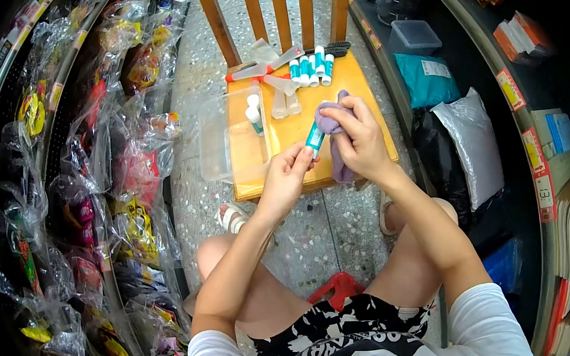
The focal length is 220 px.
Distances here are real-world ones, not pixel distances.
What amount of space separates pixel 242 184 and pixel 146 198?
52.2cm

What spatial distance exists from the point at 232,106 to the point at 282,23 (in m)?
0.238

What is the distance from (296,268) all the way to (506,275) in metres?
0.906

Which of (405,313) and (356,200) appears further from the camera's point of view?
(356,200)

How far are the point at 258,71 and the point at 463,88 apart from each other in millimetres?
803

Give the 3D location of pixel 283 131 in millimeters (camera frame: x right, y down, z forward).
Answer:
(-5, -103, 485)

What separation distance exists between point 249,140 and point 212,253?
26.7 cm

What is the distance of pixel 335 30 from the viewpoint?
494mm

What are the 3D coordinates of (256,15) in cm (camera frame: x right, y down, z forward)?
(-7.7, -36.5, 40.3)

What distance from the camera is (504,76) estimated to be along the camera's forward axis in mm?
261

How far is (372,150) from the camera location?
284mm

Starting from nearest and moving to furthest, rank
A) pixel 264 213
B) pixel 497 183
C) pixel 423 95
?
pixel 264 213 < pixel 497 183 < pixel 423 95

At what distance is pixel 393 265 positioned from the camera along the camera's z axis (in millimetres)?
399

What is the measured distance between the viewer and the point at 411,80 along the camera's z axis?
693 mm

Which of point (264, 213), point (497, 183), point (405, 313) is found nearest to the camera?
point (264, 213)

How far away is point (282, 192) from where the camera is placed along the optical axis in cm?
30.5

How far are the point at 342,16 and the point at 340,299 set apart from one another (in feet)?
2.709

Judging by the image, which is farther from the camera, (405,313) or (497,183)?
(497,183)

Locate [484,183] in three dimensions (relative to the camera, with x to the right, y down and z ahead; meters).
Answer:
(0.596, 0.023, 0.472)

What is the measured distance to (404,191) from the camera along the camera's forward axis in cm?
29.4

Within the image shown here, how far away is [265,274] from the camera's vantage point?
418 mm

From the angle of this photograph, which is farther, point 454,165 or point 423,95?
point 423,95

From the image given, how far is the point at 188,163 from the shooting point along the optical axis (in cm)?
95.0
